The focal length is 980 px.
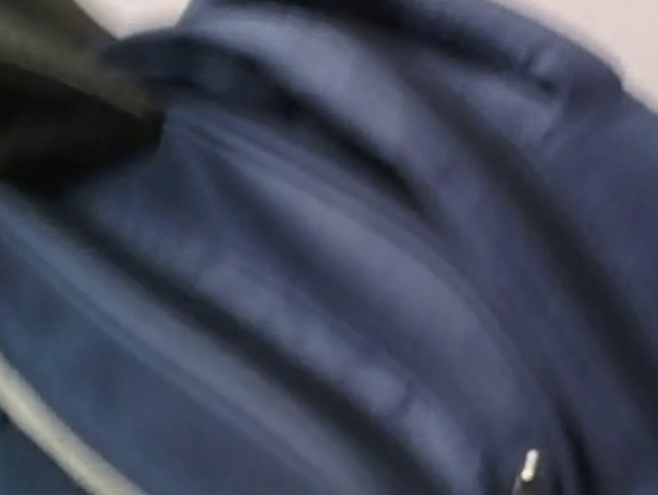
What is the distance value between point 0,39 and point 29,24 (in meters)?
0.01

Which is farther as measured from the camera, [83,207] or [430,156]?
[83,207]

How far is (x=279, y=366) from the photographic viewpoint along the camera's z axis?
0.812ft

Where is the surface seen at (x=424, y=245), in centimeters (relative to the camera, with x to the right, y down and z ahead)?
(2.2, 0.0, 23.0)

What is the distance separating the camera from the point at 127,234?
0.29 meters

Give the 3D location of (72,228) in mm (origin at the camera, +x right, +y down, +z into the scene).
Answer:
(-79, -6, 301)

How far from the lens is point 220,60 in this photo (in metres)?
0.27

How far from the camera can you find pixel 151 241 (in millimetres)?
286

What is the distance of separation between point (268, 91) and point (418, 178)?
5.7 centimetres

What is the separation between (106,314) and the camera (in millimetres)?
277

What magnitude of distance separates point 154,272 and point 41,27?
0.274 feet

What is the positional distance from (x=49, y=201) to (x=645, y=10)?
69.0 centimetres

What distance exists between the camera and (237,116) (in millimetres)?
268

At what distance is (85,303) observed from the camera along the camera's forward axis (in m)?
0.28

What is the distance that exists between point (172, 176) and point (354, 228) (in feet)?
0.23

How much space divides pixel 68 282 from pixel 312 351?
8.5cm

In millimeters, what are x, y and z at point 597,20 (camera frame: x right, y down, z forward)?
(238, -204, 845)

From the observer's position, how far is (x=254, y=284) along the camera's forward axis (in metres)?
0.26

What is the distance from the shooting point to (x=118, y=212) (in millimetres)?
299
